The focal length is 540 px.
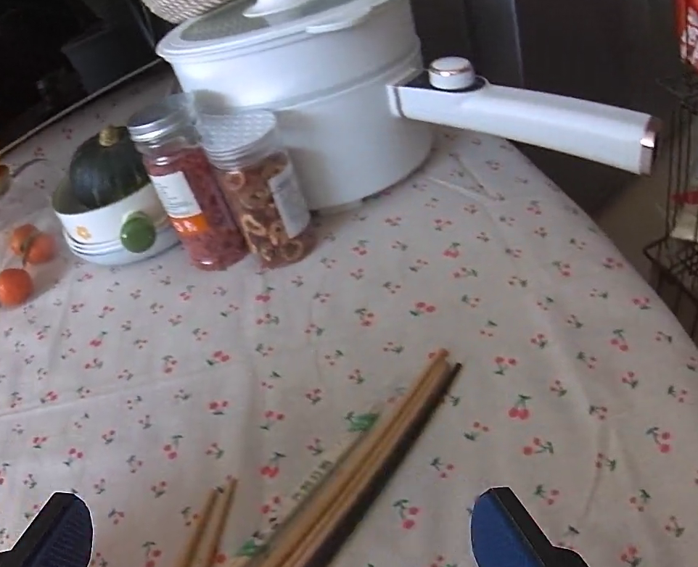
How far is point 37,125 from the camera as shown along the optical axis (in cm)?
57.5

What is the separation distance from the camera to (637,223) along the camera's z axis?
2.787ft

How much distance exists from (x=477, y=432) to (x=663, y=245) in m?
0.352

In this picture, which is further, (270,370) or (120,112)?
(120,112)

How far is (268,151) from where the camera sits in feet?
1.280

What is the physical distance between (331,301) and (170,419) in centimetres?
14.8

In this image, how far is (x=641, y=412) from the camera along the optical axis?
282mm

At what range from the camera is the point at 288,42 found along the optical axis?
374 millimetres

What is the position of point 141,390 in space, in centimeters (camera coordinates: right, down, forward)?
(-15.5, 7.9, 38.1)

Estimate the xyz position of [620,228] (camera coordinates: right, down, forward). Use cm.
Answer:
(47.0, -10.5, 85.1)

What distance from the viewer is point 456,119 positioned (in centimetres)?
40.8

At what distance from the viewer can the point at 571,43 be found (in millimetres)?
639

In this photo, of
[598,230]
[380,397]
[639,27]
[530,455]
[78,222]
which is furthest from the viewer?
[639,27]

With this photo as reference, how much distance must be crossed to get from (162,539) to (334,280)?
0.234 m

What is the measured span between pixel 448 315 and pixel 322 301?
9.8cm

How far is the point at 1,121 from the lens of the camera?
0.539 meters

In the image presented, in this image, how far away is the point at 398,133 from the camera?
0.460 metres

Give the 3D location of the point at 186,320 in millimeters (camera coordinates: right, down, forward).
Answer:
(-132, 29, 429)

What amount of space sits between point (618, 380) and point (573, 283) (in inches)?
3.56

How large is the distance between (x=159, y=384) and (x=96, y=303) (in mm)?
146

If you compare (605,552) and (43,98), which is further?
(43,98)

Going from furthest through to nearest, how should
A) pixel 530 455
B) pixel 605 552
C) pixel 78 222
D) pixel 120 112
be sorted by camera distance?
pixel 120 112 → pixel 78 222 → pixel 530 455 → pixel 605 552

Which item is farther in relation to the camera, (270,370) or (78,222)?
(78,222)
